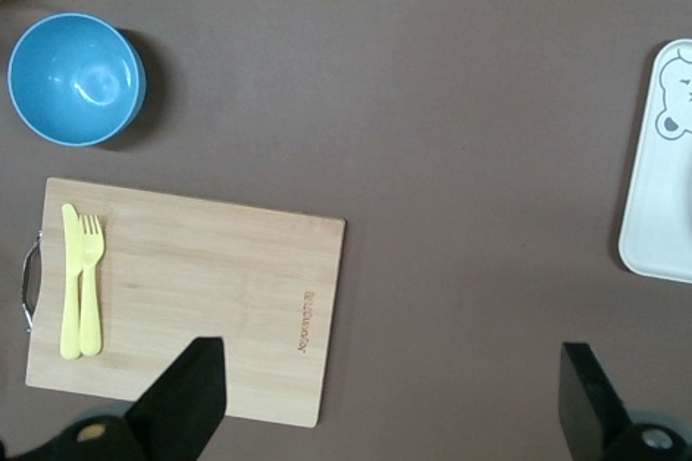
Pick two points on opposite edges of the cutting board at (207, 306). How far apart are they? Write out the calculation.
Physical size ~ 32.6 cm
Edge pixels: (41, 282), (330, 324)
Apparent size = sqrt((330 - 41)**2 + (324 - 282)**2) = 292 px
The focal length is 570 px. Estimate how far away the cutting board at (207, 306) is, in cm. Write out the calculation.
Distance from the camera = focal length * physical size / apparent size = 570 * 32.6 / 292 = 63.6 cm
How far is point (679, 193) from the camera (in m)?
0.63
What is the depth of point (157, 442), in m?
0.11
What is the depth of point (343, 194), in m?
0.64
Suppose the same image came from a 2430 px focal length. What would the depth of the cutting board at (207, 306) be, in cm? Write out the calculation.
Distance from the camera = focal length * physical size / apparent size = 2430 * 32.6 / 292 = 271.3 cm
